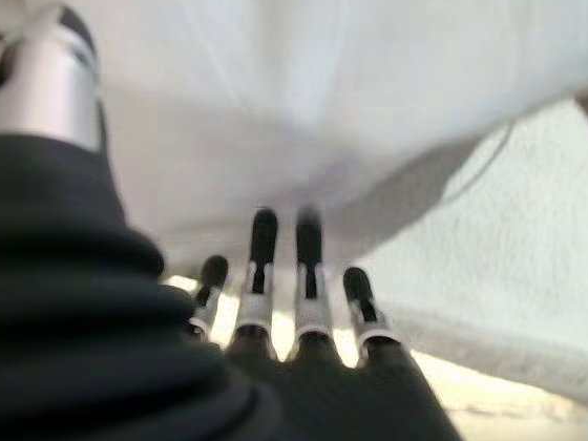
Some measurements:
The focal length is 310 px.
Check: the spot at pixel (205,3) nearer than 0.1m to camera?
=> no
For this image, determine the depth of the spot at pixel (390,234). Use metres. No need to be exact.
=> approximately 0.28m
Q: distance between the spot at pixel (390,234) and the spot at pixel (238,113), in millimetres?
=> approximately 183mm
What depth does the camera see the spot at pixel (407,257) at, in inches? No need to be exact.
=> approximately 12in
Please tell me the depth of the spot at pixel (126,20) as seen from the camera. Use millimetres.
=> approximately 133mm
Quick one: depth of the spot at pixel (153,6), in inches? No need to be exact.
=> approximately 5in
